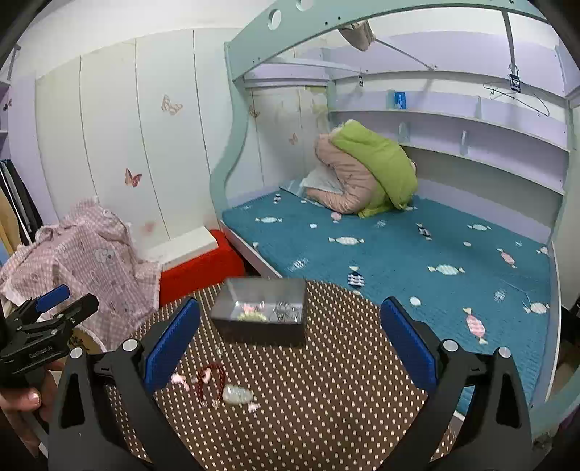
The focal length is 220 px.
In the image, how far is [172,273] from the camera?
1.142 m

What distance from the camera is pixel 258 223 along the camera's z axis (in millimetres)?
1340

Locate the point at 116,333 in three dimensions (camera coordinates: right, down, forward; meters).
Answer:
(-0.693, 0.388, 0.629)

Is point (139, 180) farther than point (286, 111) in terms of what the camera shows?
No

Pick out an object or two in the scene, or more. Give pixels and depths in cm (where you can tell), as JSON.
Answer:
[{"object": "red bead bracelet", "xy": [210, 384]}, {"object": "brown dotted cover", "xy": [326, 380], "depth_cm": 26.2}, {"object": "teal cover", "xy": [399, 246], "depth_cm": 96.6}, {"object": "dark open box", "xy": [261, 315]}]

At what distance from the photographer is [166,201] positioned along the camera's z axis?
1307mm

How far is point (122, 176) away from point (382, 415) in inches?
61.85

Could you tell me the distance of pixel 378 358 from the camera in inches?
10.93

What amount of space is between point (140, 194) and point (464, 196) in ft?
6.894

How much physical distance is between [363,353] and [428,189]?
146.3 cm

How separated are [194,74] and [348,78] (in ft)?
3.981

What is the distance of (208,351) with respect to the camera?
0.322 meters

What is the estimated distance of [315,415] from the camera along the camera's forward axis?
21.8 centimetres

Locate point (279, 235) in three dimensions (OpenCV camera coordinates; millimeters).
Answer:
(-53, -3, 1194)

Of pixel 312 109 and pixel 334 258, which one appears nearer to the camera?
pixel 334 258

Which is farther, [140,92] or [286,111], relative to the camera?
[286,111]

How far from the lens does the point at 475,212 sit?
1.080m

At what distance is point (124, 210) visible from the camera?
1.150 m
